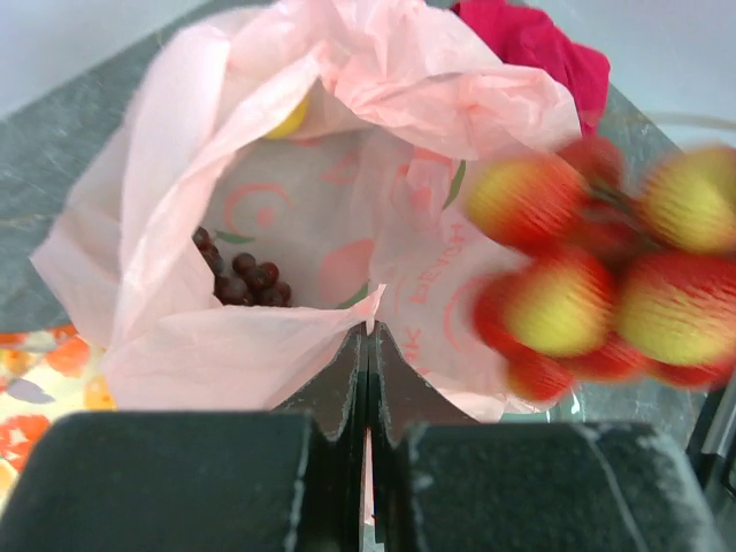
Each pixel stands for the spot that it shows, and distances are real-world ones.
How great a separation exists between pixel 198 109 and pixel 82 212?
0.20 meters

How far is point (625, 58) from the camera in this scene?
613 mm

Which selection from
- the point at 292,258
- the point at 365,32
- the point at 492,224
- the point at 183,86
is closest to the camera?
the point at 492,224

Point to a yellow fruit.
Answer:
(293, 119)

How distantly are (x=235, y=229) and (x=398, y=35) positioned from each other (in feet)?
0.75

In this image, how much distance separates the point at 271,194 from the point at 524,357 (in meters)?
0.31

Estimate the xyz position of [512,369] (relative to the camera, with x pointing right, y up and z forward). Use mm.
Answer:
(60, -40, 195)

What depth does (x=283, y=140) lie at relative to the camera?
446 millimetres

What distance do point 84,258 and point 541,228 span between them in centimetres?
33.8

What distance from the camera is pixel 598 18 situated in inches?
23.74

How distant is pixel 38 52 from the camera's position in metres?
0.37

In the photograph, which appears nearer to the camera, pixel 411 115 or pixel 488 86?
pixel 488 86

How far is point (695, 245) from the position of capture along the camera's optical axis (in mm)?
141

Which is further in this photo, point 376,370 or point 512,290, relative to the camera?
point 512,290

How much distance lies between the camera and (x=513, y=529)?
2.9 cm

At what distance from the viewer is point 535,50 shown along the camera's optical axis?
53.3cm

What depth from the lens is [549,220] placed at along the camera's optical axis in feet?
0.51

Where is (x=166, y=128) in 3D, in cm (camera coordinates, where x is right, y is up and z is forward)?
(-10.2, 7.3, 21.9)
